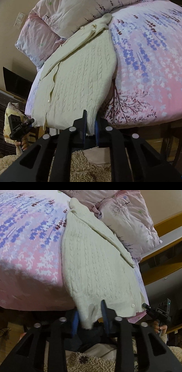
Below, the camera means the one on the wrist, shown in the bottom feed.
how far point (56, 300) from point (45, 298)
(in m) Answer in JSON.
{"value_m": 0.017}
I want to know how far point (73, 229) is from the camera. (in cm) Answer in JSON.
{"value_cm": 15.3}
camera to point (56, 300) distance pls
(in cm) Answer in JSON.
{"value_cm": 11.4}
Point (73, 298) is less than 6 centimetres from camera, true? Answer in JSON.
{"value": false}
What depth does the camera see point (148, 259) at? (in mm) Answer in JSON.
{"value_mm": 1419}
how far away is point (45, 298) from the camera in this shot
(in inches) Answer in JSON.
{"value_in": 4.1}
